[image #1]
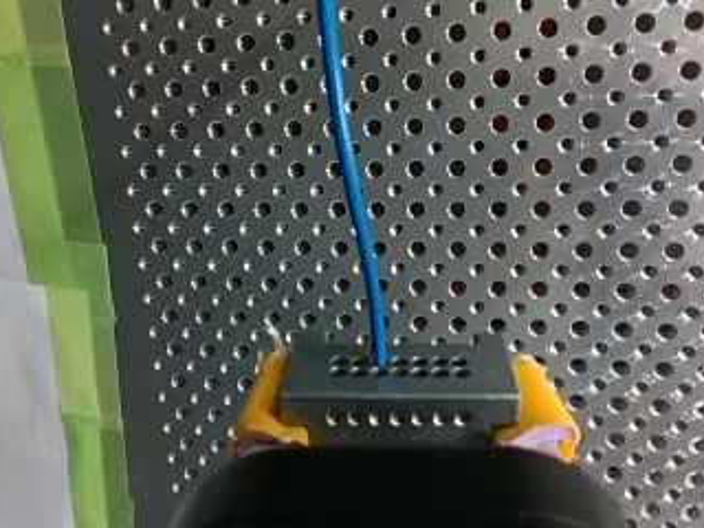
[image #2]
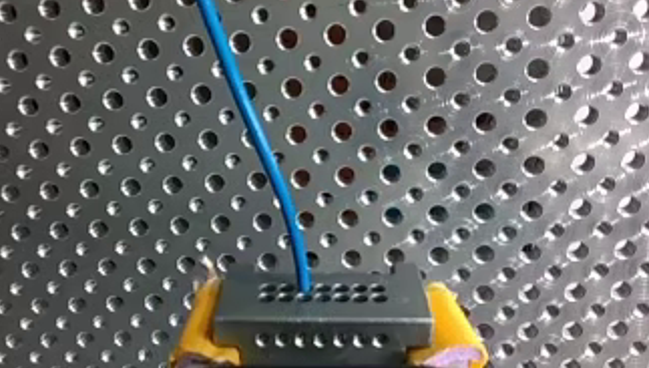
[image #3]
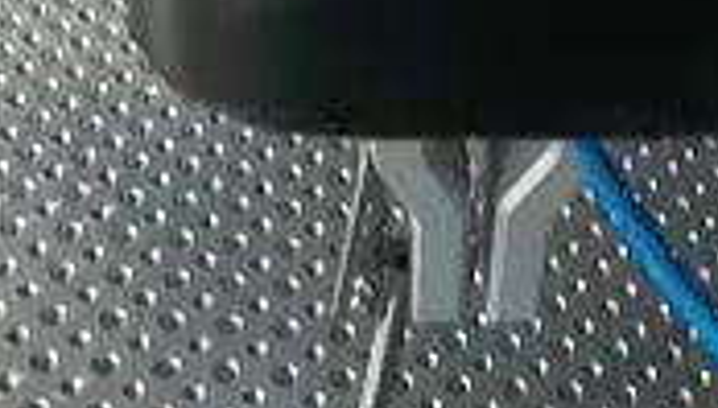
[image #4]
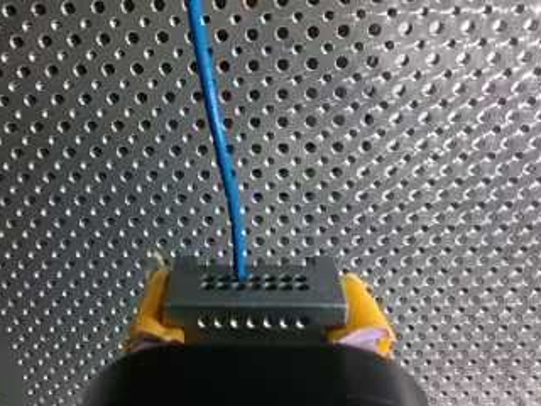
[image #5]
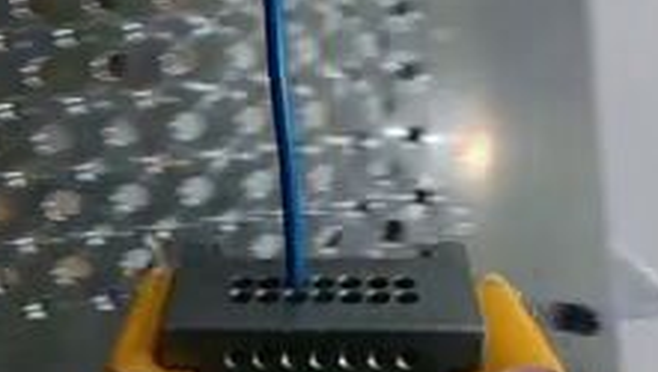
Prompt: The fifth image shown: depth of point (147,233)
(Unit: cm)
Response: 27.1 centimeters.

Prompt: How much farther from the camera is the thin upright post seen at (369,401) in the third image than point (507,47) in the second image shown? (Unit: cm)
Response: 8.4 centimeters.

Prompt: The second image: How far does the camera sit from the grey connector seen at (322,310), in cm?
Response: 11.0 centimeters.

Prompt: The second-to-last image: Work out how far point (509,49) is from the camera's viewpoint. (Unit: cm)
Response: 34.7 centimeters.

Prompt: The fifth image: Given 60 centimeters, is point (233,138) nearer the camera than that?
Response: Yes.

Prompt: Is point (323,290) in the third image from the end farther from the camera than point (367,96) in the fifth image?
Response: Yes.

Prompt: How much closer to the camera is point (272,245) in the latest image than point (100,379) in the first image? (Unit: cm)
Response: 12.0 centimeters.

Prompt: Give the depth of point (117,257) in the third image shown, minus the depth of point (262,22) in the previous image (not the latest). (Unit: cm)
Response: 11.5 centimeters.

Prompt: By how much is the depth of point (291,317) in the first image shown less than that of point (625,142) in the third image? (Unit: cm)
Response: 17.9 centimeters.

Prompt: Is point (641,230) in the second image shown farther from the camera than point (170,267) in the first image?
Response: No.

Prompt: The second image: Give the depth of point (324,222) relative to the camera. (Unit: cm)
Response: 27.8 centimeters.

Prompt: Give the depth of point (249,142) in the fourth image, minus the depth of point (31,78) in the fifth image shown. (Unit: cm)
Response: 11.3 centimeters.

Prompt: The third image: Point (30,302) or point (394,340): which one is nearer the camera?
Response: Point (394,340).

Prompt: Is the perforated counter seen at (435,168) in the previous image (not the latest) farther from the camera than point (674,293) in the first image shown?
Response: Yes.

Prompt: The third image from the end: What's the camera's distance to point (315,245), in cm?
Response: 47.1 centimeters.

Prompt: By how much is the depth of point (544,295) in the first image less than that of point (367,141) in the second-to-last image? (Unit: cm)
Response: 5.2 centimeters.

